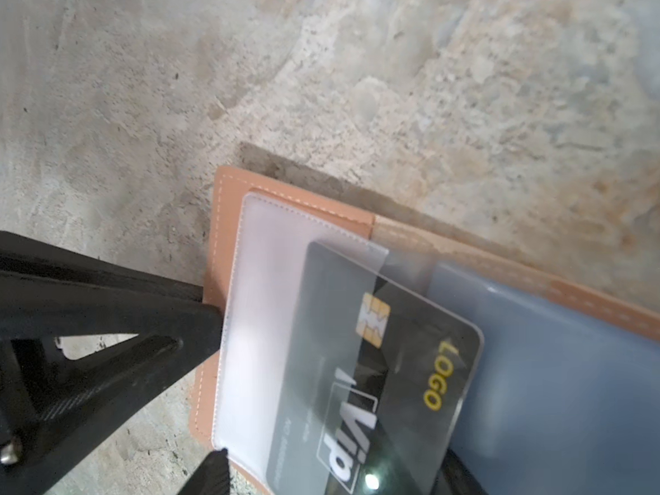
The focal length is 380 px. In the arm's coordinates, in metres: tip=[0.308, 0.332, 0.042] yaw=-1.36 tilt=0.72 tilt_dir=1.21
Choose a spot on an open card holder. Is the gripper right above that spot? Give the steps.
Open card holder: at (225, 199)
Going straight down, the gripper lands at: (349, 450)
Offset right in the image ≈ -0.055 m
Offset up in the image ≈ 0.066 m
Image right, in the arm's axes = (cos(yaw), sin(yaw)) = (cos(-1.36), sin(-1.36)) = (0.209, -0.978)
Image up, in the arm's axes = (-sin(yaw), cos(yaw)) = (0.978, 0.209)
Move = offset right × image right + offset up × image up = -0.055 × (0.209, -0.978) + 0.066 × (0.978, 0.209) = (0.053, 0.068) m
Target = tip + move = (0.308, 0.332) + (0.053, 0.068) = (0.361, 0.400) m
Length of the move = √(0.053² + 0.068²) = 0.086 m
Lined up (within 0.02 m)? 0.086 ≥ 0.02, so no
